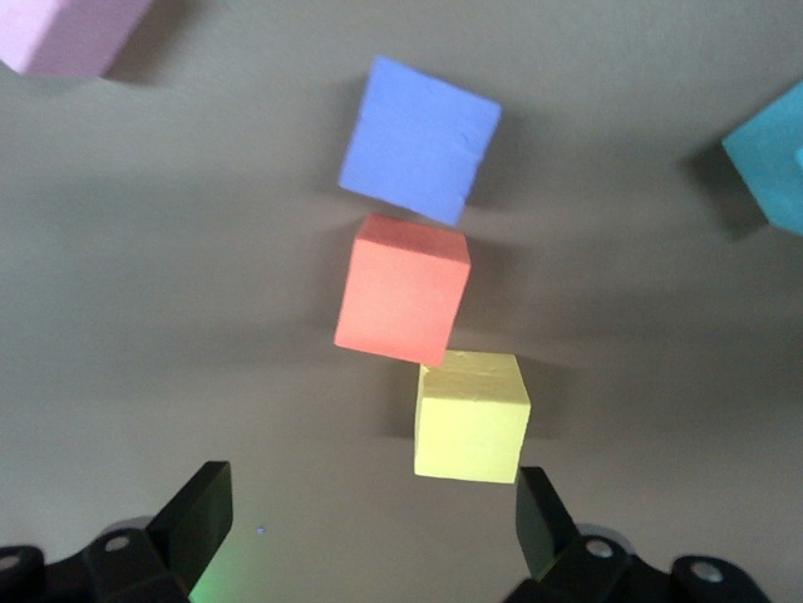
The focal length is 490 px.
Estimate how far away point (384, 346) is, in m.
0.262
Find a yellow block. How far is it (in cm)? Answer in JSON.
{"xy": [469, 416], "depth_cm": 27.6}
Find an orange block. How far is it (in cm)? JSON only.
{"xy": [403, 287], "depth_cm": 24.8}
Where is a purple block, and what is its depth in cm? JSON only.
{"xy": [78, 32], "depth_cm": 22.9}
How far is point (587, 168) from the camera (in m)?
0.276
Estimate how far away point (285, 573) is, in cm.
42.4
